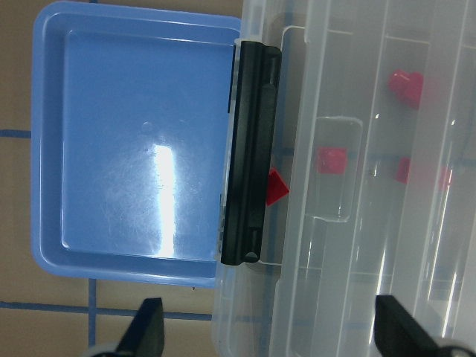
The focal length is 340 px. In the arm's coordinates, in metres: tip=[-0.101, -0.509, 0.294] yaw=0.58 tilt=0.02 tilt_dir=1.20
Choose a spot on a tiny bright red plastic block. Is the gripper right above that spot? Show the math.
Tiny bright red plastic block: pixel (278, 190)
Going straight down, the gripper lands at: (253, 235)
Gap right in the image ~ 0.034 m
Gap up in the image ~ 0.022 m
Image right, in the arm's axes = (cos(yaw), sin(yaw)) = (cos(0.58), sin(0.58)) = (0.836, 0.548)
Image up, in the arm's axes = (-sin(yaw), cos(yaw)) = (-0.548, 0.836)
Move = gap right * image right + gap up * image up = 0.034 * (0.836, 0.548) + 0.022 * (-0.548, 0.836) = (0.016, 0.037) m
Goal = tip + move = (-0.101, -0.509) + (0.016, 0.037) = (-0.085, -0.472) m
Distance to move = sqrt(0.016**2 + 0.037**2) = 0.040 m
Lined up (within 0.02 m)? 0.040 >= 0.02, so no
